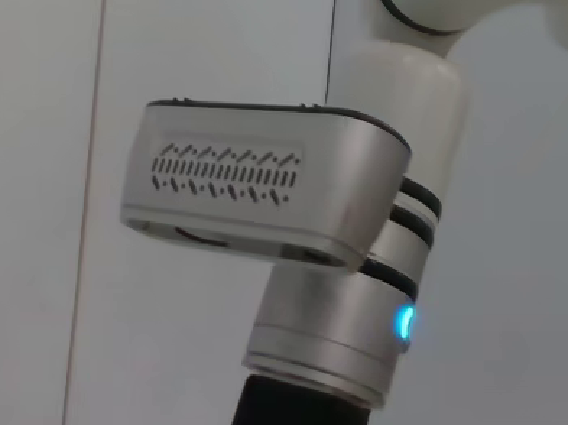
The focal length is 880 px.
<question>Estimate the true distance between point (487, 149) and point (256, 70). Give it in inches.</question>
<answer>Around 10.5 inches, point to point.</answer>
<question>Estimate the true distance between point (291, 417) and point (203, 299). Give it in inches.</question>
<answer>Around 18.7 inches, point to point.</answer>
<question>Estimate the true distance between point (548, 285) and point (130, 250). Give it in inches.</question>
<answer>Around 17.7 inches, point to point.</answer>
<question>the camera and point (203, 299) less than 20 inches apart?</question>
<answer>No</answer>
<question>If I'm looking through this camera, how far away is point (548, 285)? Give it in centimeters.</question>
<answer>Approximately 92.7 centimeters.</answer>
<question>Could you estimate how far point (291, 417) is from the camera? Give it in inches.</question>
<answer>Close to 14.7 inches.</answer>
